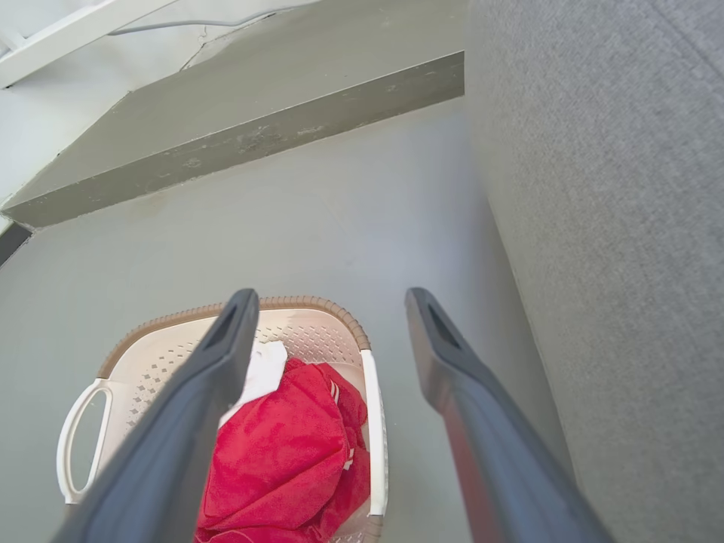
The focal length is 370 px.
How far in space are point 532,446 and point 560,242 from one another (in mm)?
162

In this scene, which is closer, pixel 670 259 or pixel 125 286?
pixel 670 259

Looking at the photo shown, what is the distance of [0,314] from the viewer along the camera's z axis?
60.8 centimetres

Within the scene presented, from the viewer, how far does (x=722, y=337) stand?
0.119 m

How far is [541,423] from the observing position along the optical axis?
346 millimetres

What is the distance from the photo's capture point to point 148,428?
0.061 m

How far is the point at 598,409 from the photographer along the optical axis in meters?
0.193

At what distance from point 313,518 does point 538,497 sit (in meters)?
0.304

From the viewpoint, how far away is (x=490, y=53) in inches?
10.33

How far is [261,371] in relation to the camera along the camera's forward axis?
1.119 ft

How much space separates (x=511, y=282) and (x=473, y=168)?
0.167 meters

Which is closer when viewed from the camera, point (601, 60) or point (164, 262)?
point (601, 60)

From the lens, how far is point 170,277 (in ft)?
1.784

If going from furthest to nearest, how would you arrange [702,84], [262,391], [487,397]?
[262,391]
[702,84]
[487,397]

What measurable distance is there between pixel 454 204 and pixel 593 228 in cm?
31.5

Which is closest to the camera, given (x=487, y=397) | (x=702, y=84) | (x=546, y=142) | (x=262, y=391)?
(x=487, y=397)

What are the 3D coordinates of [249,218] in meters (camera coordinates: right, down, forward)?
(-0.173, -0.082, 0.556)

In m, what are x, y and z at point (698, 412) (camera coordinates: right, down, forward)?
(0.108, 0.045, 0.127)

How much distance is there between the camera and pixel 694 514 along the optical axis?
0.134 metres

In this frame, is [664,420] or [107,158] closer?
[664,420]

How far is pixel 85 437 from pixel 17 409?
0.172 metres

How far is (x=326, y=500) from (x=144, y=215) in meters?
0.566

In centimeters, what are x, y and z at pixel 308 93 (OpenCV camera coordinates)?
(-8.1, -27.0, 55.0)
